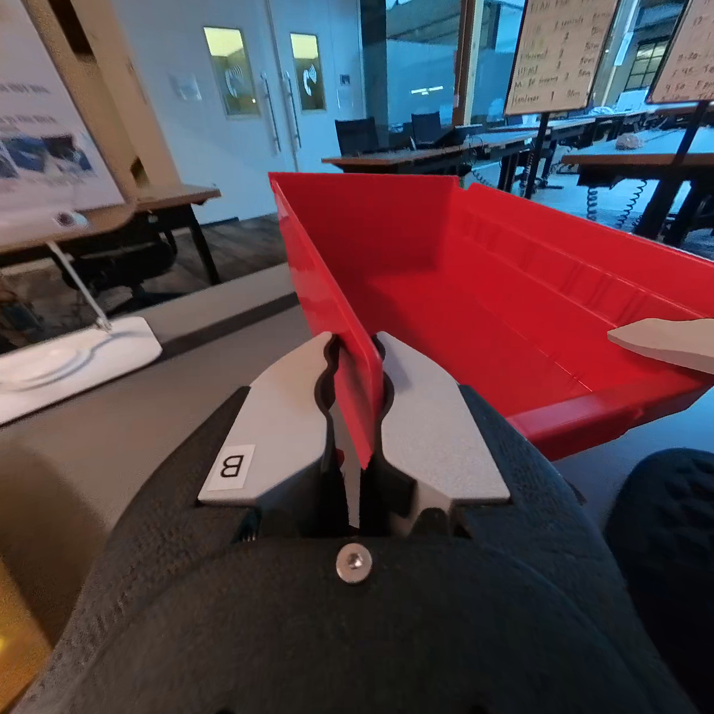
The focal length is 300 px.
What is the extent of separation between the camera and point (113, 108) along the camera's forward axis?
457.5cm

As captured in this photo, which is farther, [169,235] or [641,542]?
[169,235]

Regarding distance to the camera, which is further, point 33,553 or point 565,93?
point 565,93

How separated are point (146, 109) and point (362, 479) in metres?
5.04

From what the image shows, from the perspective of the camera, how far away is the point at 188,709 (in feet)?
0.12

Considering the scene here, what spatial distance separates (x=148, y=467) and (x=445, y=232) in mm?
382

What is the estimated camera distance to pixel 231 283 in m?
0.56

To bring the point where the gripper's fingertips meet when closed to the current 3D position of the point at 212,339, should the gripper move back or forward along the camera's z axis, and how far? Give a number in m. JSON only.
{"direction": "forward", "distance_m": 0.256}

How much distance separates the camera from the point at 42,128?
28.2 cm

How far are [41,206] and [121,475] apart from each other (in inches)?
10.69

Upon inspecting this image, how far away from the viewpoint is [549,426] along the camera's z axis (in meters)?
0.13

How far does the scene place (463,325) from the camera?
0.28 meters

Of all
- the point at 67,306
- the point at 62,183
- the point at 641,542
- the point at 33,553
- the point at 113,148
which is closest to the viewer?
the point at 641,542

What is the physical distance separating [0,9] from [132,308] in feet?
6.21

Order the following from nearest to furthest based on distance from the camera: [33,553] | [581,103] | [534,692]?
[534,692], [33,553], [581,103]

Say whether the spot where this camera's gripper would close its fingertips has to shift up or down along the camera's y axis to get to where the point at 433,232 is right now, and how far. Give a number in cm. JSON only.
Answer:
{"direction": "up", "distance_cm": 13.8}

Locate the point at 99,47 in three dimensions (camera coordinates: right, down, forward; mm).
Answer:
(-3201, -3854, 3729)

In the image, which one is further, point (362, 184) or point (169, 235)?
point (169, 235)

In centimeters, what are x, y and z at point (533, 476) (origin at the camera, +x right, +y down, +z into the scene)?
(3.9, 2.7, 6.7)

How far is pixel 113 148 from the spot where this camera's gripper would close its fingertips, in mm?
374

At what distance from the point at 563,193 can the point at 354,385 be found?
511.0 centimetres

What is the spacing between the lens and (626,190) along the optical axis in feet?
11.57

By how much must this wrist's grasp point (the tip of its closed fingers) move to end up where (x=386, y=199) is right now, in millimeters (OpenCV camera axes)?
(32, -160, 179)

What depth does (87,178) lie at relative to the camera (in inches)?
12.08

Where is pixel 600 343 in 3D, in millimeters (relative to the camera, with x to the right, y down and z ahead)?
(175, -9, 215)

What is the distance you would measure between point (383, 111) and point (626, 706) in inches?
235.86

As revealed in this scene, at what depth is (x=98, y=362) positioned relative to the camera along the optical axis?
368 millimetres
